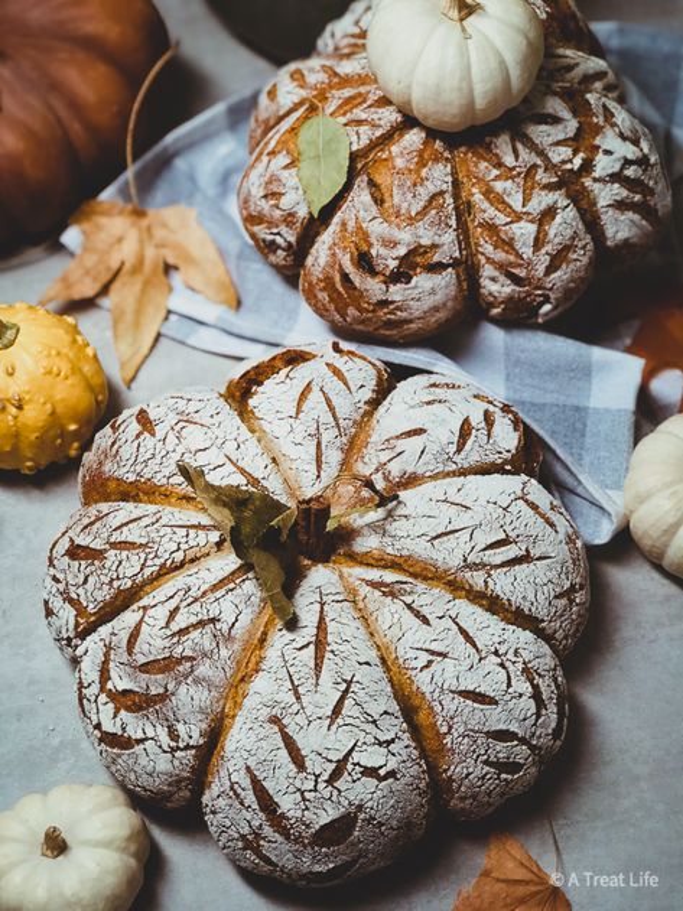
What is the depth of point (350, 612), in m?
0.610
